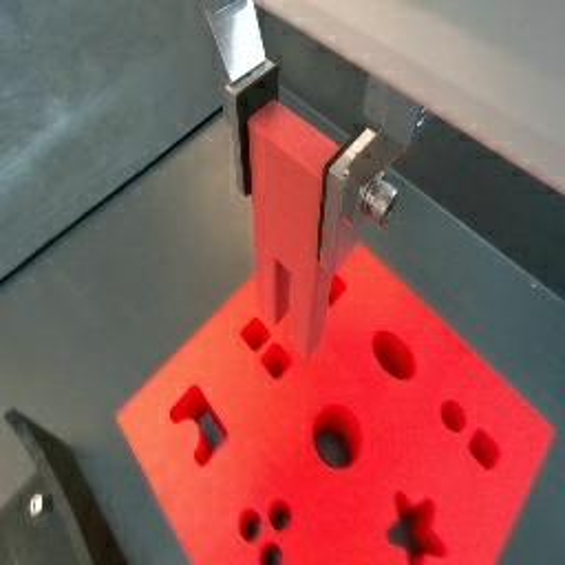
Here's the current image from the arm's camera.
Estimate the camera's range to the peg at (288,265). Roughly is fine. 0.15 metres
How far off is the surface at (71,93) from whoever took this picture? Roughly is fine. 0.39 metres
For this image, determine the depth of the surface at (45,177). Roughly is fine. 0.38 metres
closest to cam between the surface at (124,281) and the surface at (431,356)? the surface at (431,356)
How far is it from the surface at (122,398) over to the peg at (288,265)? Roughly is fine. 0.23 metres
